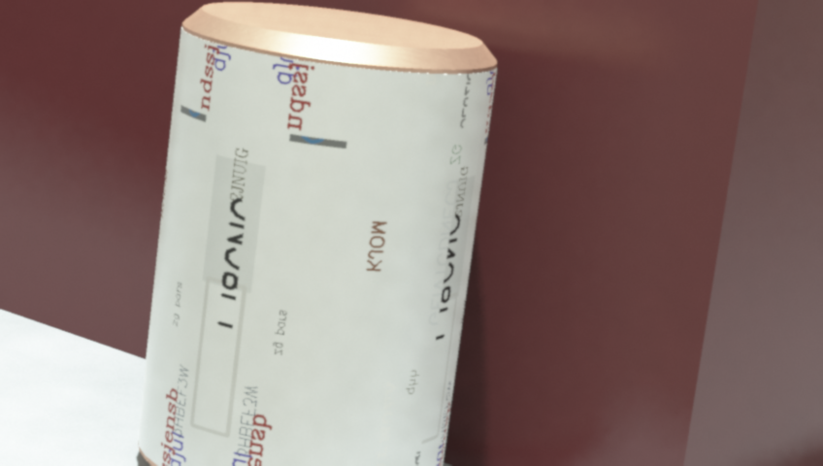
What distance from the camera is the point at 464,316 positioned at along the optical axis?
1.757 feet

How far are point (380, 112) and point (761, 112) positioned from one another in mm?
92

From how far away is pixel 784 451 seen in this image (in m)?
0.548

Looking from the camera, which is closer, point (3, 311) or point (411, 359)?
point (411, 359)

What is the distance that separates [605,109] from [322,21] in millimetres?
70

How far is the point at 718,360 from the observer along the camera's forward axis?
0.505 meters

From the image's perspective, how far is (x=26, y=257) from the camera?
62.6 cm

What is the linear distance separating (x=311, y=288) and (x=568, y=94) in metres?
0.085

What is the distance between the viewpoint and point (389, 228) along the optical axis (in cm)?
47.4

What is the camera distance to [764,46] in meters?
0.487

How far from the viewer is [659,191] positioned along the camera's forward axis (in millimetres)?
499

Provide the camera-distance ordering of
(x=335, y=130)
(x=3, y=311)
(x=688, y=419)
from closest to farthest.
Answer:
(x=335, y=130), (x=688, y=419), (x=3, y=311)

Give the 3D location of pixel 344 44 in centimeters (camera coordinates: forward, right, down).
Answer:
(46.5, -1.5, -4.1)

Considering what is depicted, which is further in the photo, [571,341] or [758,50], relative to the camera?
[571,341]

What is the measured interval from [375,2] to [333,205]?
0.091 m

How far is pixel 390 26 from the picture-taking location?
0.507 meters

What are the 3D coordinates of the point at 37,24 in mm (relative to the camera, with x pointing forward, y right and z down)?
(616, -108, -60)

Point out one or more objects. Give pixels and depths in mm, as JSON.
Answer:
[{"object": "can", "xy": [313, 239], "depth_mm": 470}]
